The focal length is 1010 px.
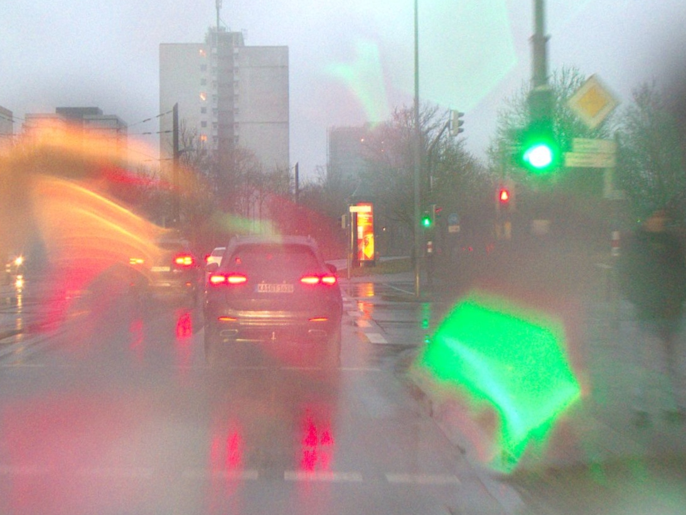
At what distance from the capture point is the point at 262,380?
1265 cm

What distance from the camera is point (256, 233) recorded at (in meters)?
12.7

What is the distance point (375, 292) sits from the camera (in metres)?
12.8

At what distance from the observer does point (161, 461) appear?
23.4ft

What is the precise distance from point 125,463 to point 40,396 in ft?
11.5

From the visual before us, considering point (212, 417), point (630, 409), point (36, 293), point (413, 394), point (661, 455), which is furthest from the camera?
point (36, 293)

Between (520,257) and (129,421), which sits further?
(520,257)

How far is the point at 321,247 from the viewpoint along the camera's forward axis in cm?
1275

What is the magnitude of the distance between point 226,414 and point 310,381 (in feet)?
3.65

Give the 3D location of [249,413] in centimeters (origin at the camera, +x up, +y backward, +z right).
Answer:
(-183, -1250, -115)

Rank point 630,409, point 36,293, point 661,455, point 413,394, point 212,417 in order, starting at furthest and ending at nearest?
point 36,293 > point 212,417 > point 413,394 > point 630,409 > point 661,455

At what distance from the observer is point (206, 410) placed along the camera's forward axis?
490 inches

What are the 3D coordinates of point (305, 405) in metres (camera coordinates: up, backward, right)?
(-1.75, -12.60, -0.47)

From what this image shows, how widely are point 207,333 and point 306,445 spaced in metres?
1.81

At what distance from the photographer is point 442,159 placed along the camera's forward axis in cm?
1094

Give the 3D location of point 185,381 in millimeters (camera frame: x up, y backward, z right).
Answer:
(-1446, -12398, -1934)

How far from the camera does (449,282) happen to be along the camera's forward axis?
10891 mm

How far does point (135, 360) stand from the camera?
12378mm

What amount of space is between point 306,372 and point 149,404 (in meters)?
1.95

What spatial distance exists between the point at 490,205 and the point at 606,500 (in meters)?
5.42

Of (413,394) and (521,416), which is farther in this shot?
(413,394)

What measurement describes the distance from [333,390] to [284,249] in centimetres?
178

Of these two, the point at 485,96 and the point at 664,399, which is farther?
the point at 485,96
